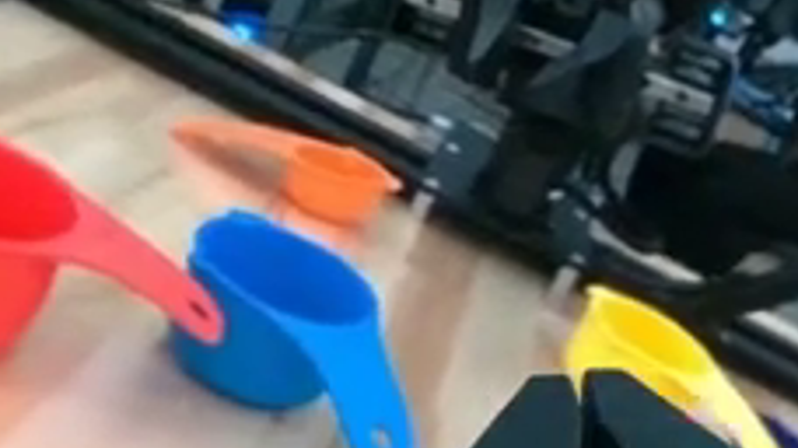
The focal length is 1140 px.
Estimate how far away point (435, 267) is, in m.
0.672
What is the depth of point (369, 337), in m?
0.445
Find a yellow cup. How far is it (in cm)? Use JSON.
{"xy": [628, 341], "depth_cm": 63.0}
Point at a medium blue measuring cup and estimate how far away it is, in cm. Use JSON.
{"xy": [295, 351], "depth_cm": 43.4}
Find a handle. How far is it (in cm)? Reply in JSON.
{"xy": [99, 246], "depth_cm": 40.8}
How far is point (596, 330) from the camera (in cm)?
60.9
